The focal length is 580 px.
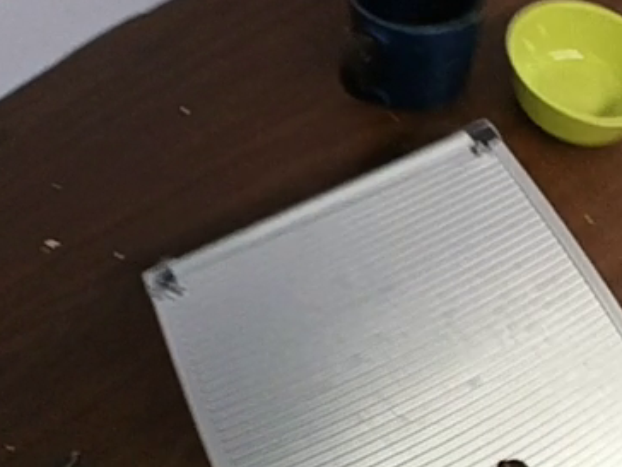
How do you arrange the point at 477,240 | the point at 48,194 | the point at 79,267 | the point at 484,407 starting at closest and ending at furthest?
the point at 484,407 → the point at 477,240 → the point at 79,267 → the point at 48,194

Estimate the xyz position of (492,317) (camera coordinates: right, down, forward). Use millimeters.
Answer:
(84, 39, 257)

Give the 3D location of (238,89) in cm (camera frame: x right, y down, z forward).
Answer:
(-5.4, -10.8, 42.1)

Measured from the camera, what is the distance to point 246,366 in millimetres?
258

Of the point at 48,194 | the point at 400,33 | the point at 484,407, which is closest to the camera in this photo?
the point at 484,407

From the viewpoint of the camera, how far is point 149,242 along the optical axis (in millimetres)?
367

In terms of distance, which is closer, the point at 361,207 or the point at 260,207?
the point at 361,207

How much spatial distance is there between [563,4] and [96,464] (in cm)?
42.8

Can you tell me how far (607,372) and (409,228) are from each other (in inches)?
4.71

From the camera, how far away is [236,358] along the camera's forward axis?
0.853 feet

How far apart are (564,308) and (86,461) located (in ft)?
0.894

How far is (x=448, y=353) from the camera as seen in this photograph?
0.251 metres

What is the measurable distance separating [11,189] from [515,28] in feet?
1.270

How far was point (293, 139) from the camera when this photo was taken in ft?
1.292

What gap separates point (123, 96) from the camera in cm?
43.1

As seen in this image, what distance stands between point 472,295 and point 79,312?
24.0 centimetres

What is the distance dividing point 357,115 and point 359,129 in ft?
0.041

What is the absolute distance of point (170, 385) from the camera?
0.321m

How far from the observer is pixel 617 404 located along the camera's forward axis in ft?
0.757

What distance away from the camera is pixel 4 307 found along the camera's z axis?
354 millimetres

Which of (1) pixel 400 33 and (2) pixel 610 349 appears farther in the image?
(1) pixel 400 33

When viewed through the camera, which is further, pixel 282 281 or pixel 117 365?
pixel 117 365

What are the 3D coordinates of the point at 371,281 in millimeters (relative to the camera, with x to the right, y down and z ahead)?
(29, 23, 271)
